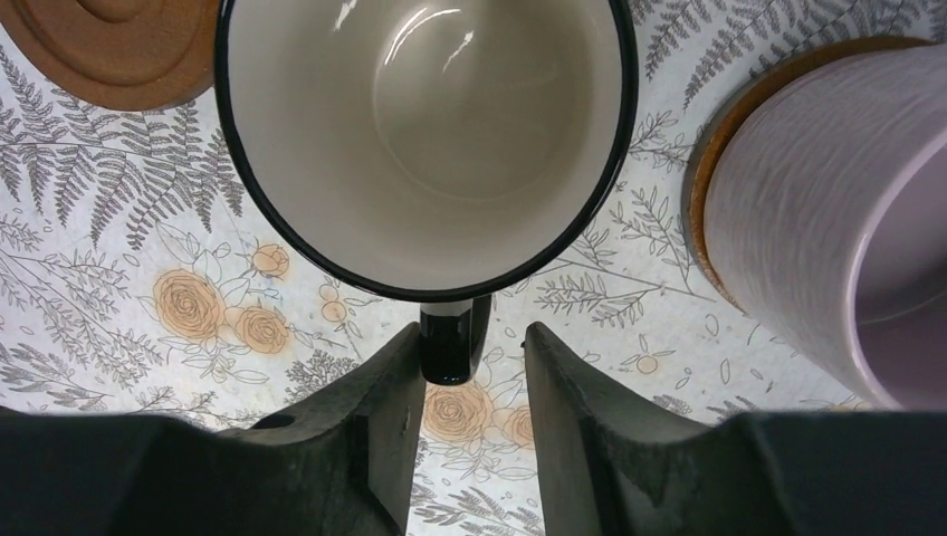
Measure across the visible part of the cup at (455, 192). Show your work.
Actual span: about 7.9 cm
Endpoints: (249, 192), (606, 192)
Apparent span = 606 - 249 = 357 px
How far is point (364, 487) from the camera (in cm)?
6.9
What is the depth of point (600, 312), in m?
0.219
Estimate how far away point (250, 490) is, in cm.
4.3
